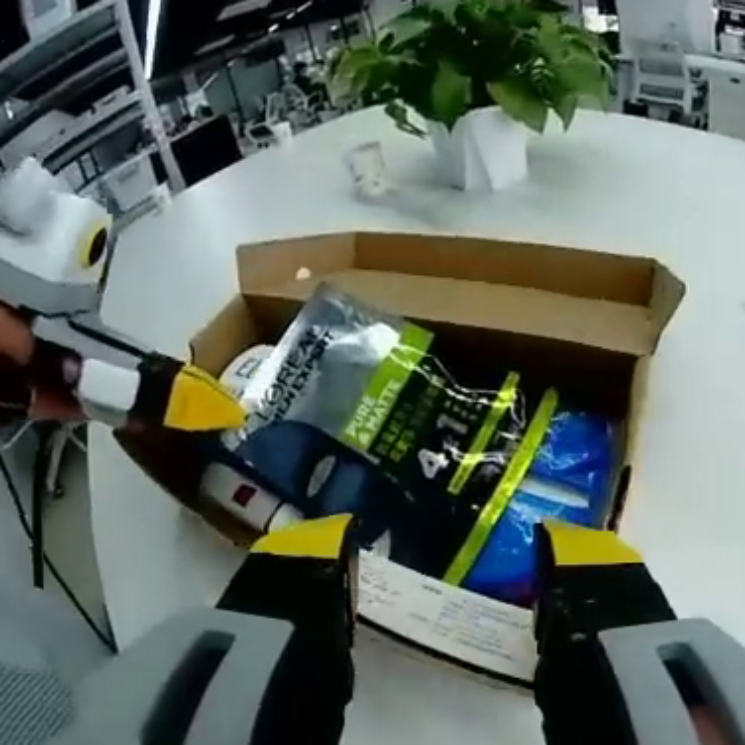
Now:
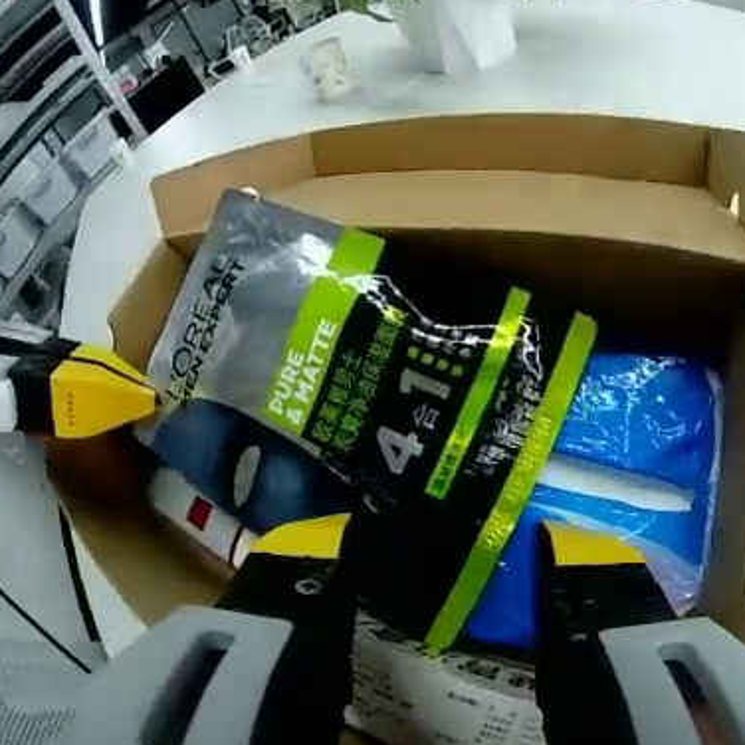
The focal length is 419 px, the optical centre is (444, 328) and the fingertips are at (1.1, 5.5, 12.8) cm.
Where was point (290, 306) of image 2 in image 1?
[367, 367]
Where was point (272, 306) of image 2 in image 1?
[353, 365]
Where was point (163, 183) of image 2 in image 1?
[245, 252]
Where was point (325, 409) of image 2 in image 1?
[386, 435]
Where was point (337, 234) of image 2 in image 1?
[400, 325]
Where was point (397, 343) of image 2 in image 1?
[437, 398]
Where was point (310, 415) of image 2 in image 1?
[375, 438]
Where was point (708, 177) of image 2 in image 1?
[650, 298]
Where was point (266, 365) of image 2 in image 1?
[347, 404]
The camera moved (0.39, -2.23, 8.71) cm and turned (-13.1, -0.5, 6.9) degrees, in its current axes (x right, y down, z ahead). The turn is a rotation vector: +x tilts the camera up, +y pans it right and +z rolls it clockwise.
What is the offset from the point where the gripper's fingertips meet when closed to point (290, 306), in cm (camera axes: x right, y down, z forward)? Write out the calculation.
Same point in image 1: (367, 367)
Lens distortion: too large to triangulate
Depth by eye ≈ 14.0 cm
Right of the camera ≈ -5.4 cm
Down from the camera ≈ -0.8 cm
Offset = (right, down, depth) - fingertips = (-5.4, -0.8, 14.0) - (1.1, 5.5, 12.8) = (-6.5, -6.3, 1.2) cm
Between the fingers? no
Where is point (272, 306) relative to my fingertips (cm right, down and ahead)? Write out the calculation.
Same point in image 1: (353, 365)
Lens distortion: too large to triangulate
Depth by eye ≈ 14.2 cm
Right of the camera ≈ -6.2 cm
Down from the camera ≈ -0.8 cm
Offset = (right, down, depth) - fingertips = (-6.2, -0.8, 14.2) - (1.1, 5.5, 12.8) = (-7.3, -6.3, 1.4) cm
Between the fingers? no
